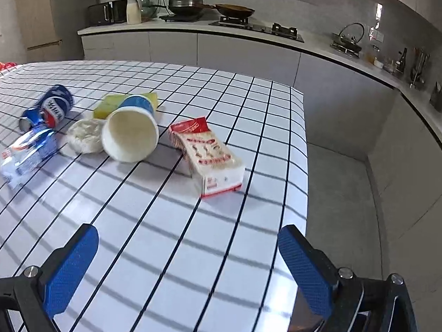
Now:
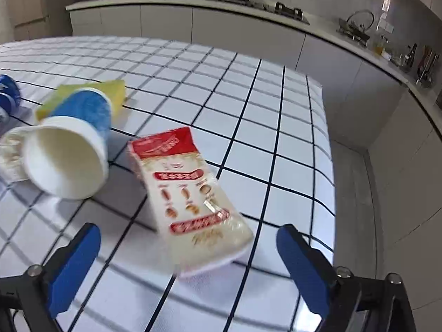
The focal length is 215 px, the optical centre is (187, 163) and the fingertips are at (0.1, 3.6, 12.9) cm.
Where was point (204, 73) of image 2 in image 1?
[211, 88]
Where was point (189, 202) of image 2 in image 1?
[208, 153]
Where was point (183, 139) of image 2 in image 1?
[201, 124]
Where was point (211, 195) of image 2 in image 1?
[220, 149]
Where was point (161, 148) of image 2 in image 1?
[189, 129]
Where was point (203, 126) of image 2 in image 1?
[212, 121]
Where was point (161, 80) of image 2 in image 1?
[181, 94]
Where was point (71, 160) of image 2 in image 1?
[135, 134]
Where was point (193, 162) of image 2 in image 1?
[208, 136]
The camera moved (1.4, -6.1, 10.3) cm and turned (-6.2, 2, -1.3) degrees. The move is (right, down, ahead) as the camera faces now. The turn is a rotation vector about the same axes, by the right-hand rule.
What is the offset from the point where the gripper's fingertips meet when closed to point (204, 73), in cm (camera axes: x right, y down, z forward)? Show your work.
In image 1: (211, 88)
Lens distortion: too large to triangulate
Depth ≈ 29.9 cm
Right of the camera ≈ 2.6 cm
Down from the camera ≈ -13.4 cm
From the fingertips = (right, down, depth) − fingertips = (2.6, -13.4, 29.9) − (0.1, 3.6, 12.9) = (2.5, -17.0, 17.0) cm
Is that point where the fingertips would close? no
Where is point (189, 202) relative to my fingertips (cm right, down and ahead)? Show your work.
In image 1: (208, 153)
Lens distortion: small
With the camera's turn undone = (208, 153) rotated by (6.2, -2, 1.3) degrees = (201, 130)
Shift in y = 130 − 202 = -72 px
Pixels from centre = 130 − 163 = -33 px
Depth = (focal length × move down − pixels from centre × move ahead) / shift = (215 × (-6.1) − (-33) × 10.3) / (-72) = (-1311.5 − (-339.9)) / (-72) = -971.6 / (-72) = 13.5 cm
Right of the camera = (x − centre x) × depth / focal length = (189 − 187) × 13.5 / 215 = 0.1 cm
Down from the camera = (y − centre y) × depth / focal length = (202 − 163) × 13.5 / 215 = 2.4 cm
From the fingertips = (right, down, depth) − fingertips = (0.1, 2.4, 13.5) − (0.1, 3.6, 12.9) = (0.0, -1.2, 0.6) cm
Is that point where the fingertips would close? maybe
